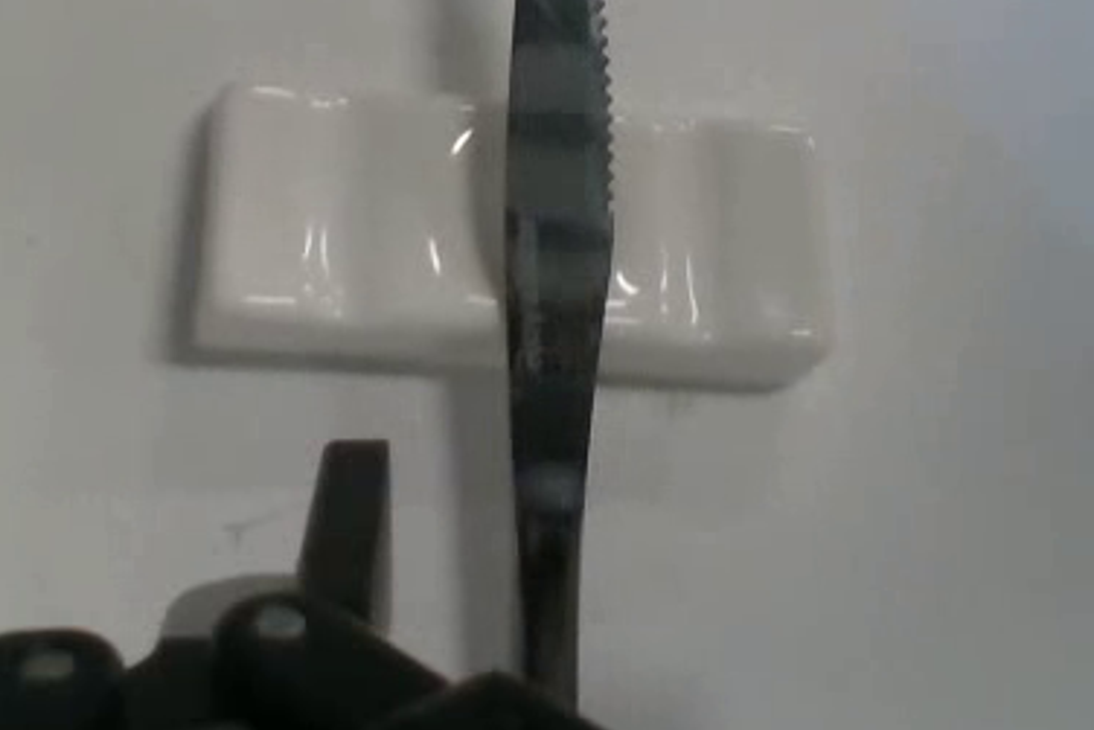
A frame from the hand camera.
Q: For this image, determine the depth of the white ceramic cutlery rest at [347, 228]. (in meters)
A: 0.278 metres
